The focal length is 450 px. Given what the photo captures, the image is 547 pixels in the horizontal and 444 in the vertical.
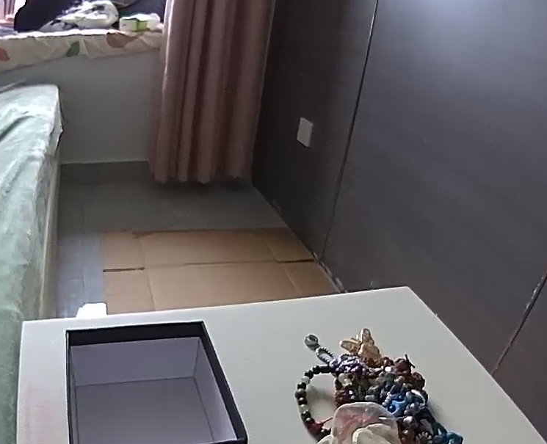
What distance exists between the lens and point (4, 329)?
0.359 meters

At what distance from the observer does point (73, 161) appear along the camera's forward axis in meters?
1.745

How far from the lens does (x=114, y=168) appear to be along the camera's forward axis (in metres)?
1.806

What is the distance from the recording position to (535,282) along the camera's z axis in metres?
0.724

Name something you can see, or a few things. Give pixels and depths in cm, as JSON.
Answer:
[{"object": "open black box", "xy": [153, 414], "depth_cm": 30.5}]

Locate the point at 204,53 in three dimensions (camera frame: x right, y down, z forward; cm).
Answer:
(-23.8, -64.2, 161.3)

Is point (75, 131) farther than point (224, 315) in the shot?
Yes

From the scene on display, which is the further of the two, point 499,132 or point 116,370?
point 499,132

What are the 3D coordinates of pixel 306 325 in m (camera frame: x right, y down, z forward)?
(0.034, 0.103, 0.447)

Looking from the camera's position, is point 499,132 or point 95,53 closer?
point 499,132

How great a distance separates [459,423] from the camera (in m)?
0.350

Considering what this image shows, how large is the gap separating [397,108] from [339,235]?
0.442 m

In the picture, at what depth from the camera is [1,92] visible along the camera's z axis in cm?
133.6

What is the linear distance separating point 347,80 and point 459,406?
1111 mm

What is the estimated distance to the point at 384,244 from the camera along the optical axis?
3.819ft

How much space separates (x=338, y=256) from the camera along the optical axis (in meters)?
1.375

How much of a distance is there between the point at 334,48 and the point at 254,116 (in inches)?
22.69

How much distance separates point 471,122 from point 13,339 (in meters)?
0.896
